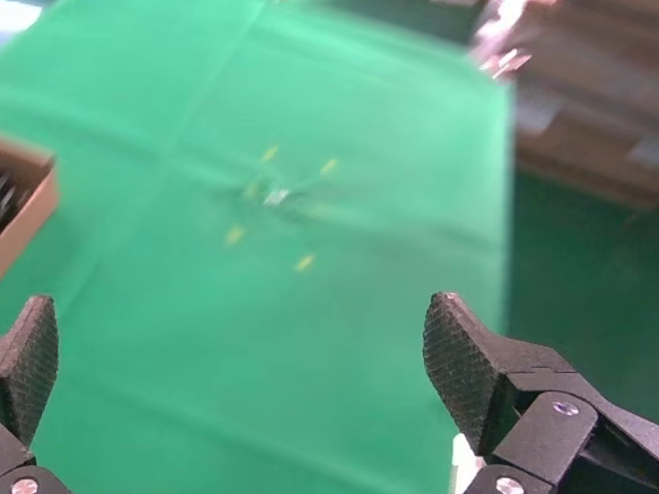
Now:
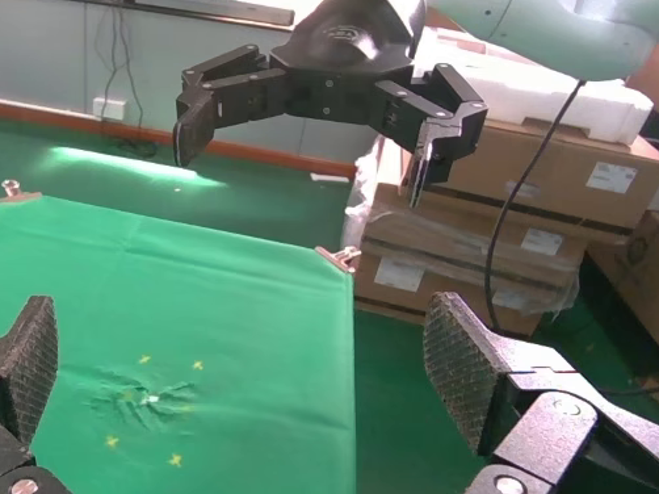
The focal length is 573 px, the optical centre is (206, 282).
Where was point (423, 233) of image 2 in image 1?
[569, 63]
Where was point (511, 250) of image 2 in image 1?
out of view
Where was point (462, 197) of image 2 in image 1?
[637, 19]
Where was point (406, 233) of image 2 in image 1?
[552, 60]
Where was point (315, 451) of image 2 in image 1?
[461, 272]
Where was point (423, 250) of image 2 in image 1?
[567, 83]
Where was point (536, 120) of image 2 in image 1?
out of view
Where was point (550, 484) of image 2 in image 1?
on the gripper
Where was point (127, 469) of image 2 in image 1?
[251, 266]
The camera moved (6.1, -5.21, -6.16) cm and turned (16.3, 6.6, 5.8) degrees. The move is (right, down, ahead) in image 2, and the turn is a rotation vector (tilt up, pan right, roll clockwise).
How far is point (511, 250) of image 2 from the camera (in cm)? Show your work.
In image 1: out of view, so can't triangulate
Estimated depth: about 174.2 cm
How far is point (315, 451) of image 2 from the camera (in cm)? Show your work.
In image 1: (461, 272)
Lens distortion: small
With the camera's turn undone = (461, 272) rotated by (-16.3, -6.6, -5.8) degrees = (397, 413)
Disparity in x = 397 - 315 = 82 px
Pixels from centre = 397 - 206 = 191 px
Depth = (focal length * move right - pixels from centre * move ahead) / disparity = (573 * 6.1 - 191 * (-6.16)) / 82 = (3495.3 - (-1176.56)) / 82 = 4671.86 / 82 = 57.0 cm
